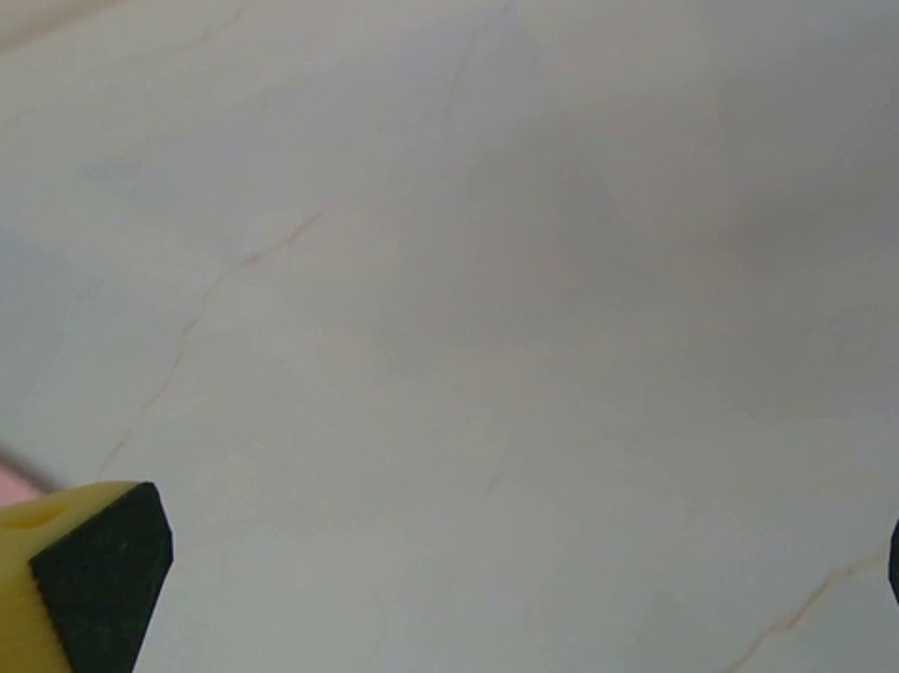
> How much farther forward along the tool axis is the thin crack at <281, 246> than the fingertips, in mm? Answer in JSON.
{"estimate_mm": 238}
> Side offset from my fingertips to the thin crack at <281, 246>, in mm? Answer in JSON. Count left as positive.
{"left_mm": 113}
